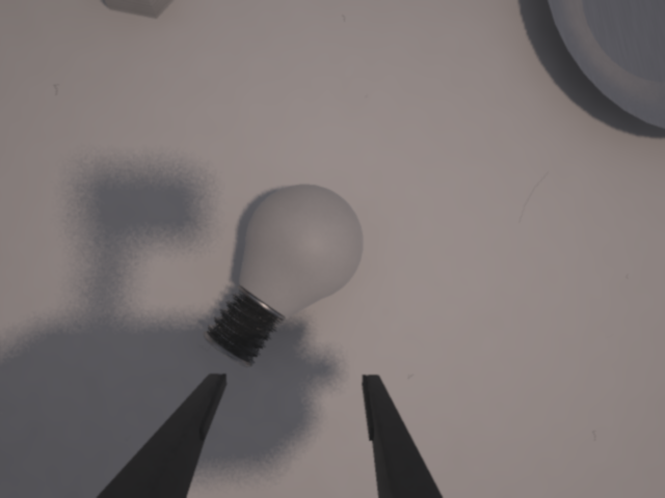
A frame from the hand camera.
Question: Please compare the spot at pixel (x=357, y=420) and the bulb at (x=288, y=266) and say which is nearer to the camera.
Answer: The bulb at (x=288, y=266).

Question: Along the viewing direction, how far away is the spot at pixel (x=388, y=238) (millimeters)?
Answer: Roughly 223 millimeters.

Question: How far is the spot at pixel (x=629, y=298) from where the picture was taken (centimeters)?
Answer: Roughly 24.6 centimeters.

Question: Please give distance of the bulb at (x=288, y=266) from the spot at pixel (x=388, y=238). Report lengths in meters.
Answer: Roughly 0.075 meters.

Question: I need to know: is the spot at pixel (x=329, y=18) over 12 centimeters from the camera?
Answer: Yes.

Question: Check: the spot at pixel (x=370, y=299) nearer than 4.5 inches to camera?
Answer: No.

